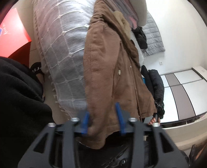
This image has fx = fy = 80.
Measured in 3D, the distance from the surface at (74, 44) to the bed at (64, 42) is 32 mm.
Measured in 3D, the distance from the surface at (78, 118) to the surface at (81, 121) is 6 mm.
Measured in 3D, the distance from the surface at (169, 93) to the surface at (152, 73) is 919 mm.
Measured in 3D, the distance from the surface at (152, 41) to the surface at (151, 57) is 481 mm.
Behind the surface at (81, 121), at a greater camera distance, sits the bed at (64, 42), by 95 mm.
The distance between the lens and the surface at (74, 44) is 178 mm.
